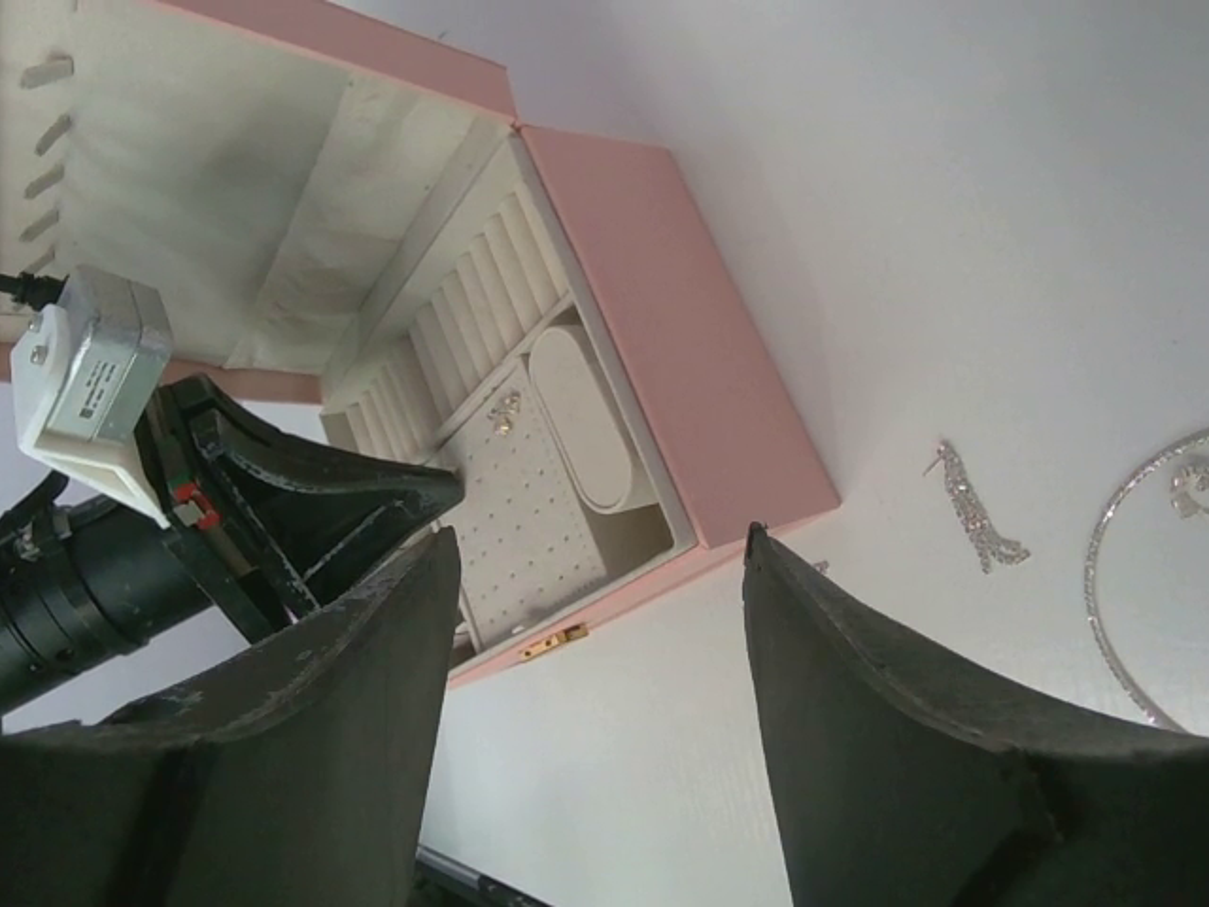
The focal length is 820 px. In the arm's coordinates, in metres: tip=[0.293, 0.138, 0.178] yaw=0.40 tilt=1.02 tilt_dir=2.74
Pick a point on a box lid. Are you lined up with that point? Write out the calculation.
Box lid: at (208, 146)
Where the gripper would land if it went straight down: (1003, 424)
Error right in the picture ≈ -0.229 m
Error up in the picture ≈ 0.093 m
Picture right, in the arm's axes = (cos(yaw), sin(yaw)) = (cos(0.40), sin(0.40)) = (0.921, 0.389)
Picture up, in the arm's axes = (-sin(yaw), cos(yaw)) = (-0.389, 0.921)
Move = error right · picture right + error up · picture up = -0.229 · (0.921, 0.389) + 0.093 · (-0.389, 0.921) = (-0.247, -0.003) m
Target = tip + move = (0.293, 0.138) + (-0.247, -0.003) = (0.046, 0.135) m
Length of the move = √((-0.247)² + (-0.003)²) = 0.247 m
Lined up (within 0.02 m)? 0.247 ≥ 0.02, so no
